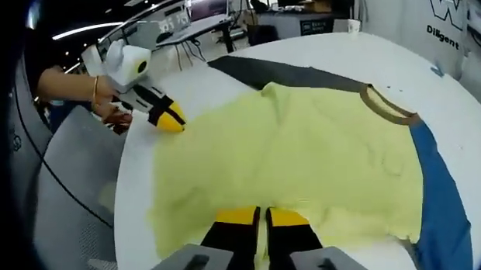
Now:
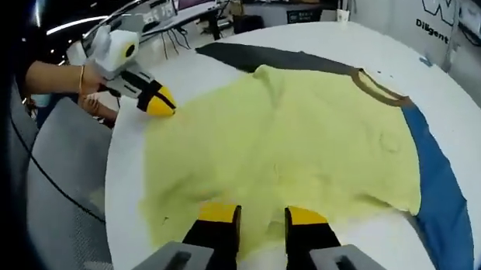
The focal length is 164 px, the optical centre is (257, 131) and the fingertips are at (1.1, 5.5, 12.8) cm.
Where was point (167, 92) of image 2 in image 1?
[178, 108]
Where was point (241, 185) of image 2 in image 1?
[243, 203]
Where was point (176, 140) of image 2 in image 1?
[184, 155]
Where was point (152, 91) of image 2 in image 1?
[163, 107]
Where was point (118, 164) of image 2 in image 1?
[129, 174]
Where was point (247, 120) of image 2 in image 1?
[251, 140]
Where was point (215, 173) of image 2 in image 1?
[220, 188]
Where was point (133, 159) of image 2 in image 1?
[144, 170]
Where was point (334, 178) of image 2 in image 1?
[333, 201]
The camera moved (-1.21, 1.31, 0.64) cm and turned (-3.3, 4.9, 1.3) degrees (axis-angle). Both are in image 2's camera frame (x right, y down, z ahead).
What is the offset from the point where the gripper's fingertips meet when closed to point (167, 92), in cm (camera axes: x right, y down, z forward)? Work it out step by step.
Same point in image 1: (178, 108)
Lens distortion: too large to triangulate
Depth by eye ≈ 25.6 cm
Right of the camera ≈ -16.0 cm
Down from the camera ≈ -6.9 cm
Offset = (right, down, depth) - fingertips = (-16.0, -6.9, 25.6) - (1.1, 5.5, 12.8) = (-17.1, -12.4, 12.8) cm
Between the fingers? no
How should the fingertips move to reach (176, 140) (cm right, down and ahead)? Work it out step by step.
Same point in image 1: (184, 155)
Lens distortion: small
Corrected for the turn = (184, 155) rotated by (3.3, -4.9, -1.3) degrees = (168, 148)
Shift in x = 168 - 176 = -8 px, too small to triangulate
Depth by eye ≈ 21.4 cm
Right of the camera ≈ -11.6 cm
Down from the camera ≈ 1.2 cm
Offset = (right, down, depth) - fingertips = (-11.6, 1.2, 21.4) - (1.1, 5.5, 12.8) = (-12.7, -4.3, 8.6) cm
Between the fingers? no
